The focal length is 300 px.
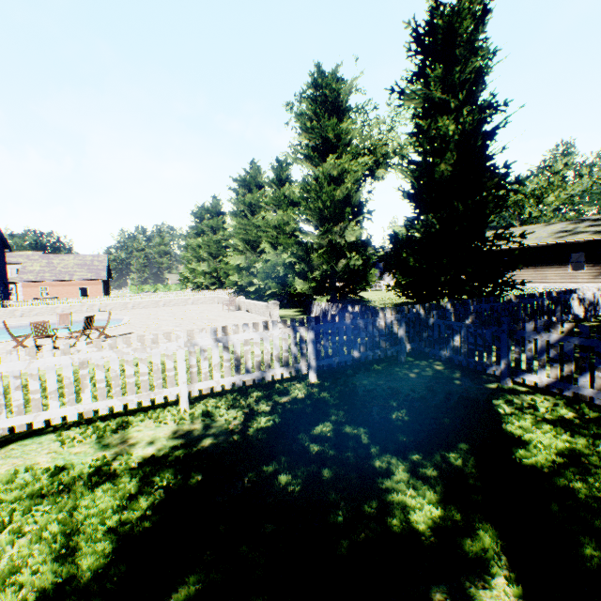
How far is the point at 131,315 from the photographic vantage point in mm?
21969

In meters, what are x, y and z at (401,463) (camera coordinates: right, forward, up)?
(1.20, 3.57, -1.93)

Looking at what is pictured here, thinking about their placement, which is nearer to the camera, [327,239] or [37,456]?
[37,456]

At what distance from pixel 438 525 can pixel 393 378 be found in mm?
4046

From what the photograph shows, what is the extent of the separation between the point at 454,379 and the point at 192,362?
5.37 metres

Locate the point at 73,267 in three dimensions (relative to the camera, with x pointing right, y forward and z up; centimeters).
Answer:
(-3736, 4950, 549)

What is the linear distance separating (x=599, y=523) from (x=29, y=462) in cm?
639

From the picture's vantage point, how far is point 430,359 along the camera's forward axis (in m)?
8.02

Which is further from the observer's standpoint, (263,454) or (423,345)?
(423,345)

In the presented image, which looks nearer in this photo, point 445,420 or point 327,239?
point 445,420

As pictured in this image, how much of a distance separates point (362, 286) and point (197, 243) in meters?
33.9

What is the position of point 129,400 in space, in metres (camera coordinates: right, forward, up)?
(-2.87, 5.03, -1.67)

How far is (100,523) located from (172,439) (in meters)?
1.60

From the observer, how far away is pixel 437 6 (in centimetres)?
993

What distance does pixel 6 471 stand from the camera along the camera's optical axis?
383 cm

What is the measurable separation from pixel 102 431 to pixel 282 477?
3.15 meters

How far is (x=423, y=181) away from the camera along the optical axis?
11.3 metres

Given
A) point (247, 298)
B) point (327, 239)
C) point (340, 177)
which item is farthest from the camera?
point (247, 298)

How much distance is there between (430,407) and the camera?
506 centimetres

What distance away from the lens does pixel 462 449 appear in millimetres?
3740

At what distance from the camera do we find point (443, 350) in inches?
296

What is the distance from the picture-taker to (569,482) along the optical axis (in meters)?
3.23

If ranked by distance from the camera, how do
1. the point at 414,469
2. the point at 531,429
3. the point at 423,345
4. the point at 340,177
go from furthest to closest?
1. the point at 340,177
2. the point at 423,345
3. the point at 531,429
4. the point at 414,469
